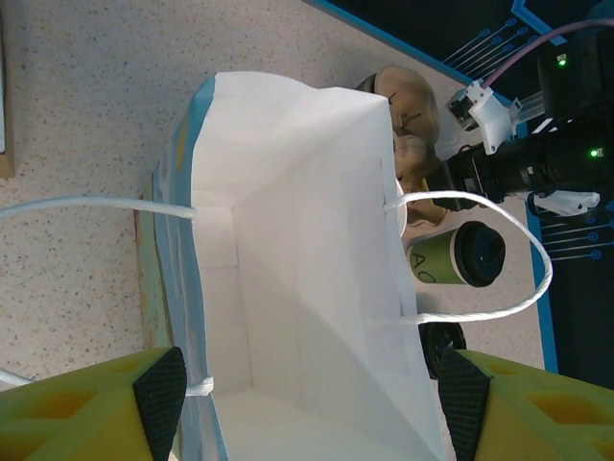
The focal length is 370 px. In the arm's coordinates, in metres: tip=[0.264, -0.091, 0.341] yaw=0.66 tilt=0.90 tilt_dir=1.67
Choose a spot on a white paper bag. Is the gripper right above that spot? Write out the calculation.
White paper bag: at (307, 192)
Spot straight below the gripper: (127, 335)
Gap right in the image ≈ 0.090 m
Gap up in the image ≈ 0.108 m
Image right, in the arm's axes = (cos(yaw), sin(yaw)) = (cos(0.66), sin(0.66)) = (0.790, 0.613)
Image up, in the arm's axes = (-sin(yaw), cos(yaw)) = (-0.613, 0.790)
Move = gap right × image right + gap up × image up = 0.090 × (0.790, 0.613) + 0.108 × (-0.613, 0.790) = (0.005, 0.140) m
New position = tip + move = (0.264, -0.091) + (0.005, 0.140) = (0.269, 0.049) m
Length of the move = √(0.005² + 0.140²) = 0.140 m
Lined up (within 0.02 m)? 0.140 ≥ 0.02, so no
